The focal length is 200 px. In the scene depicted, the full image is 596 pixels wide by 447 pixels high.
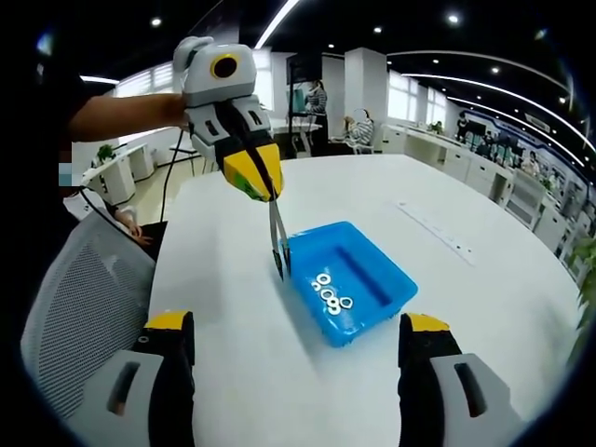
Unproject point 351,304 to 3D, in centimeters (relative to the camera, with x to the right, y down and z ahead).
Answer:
(7.0, 10.3, 24.2)

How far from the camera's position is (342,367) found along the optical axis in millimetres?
175

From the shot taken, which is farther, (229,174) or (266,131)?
(266,131)

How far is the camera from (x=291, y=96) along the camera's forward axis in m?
1.591

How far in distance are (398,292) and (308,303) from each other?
4.71 inches

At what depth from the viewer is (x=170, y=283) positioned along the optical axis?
0.265m

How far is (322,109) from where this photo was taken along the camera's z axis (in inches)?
73.62

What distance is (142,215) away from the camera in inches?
72.54

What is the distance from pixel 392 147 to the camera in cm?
288.3

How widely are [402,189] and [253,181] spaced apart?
57.5cm

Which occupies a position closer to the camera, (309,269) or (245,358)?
(245,358)

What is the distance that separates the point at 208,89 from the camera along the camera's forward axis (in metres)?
0.142

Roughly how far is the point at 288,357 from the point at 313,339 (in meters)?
0.037

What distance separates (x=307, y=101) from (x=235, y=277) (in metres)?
1.976

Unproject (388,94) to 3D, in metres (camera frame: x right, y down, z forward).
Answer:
(2.278, -3.396, 3.789)

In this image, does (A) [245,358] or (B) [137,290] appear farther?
(B) [137,290]

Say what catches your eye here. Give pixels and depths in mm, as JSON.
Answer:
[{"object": "washers", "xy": [329, 290], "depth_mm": 267}, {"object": "blue container", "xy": [391, 273], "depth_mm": 238}]

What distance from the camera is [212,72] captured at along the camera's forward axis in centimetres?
12.7
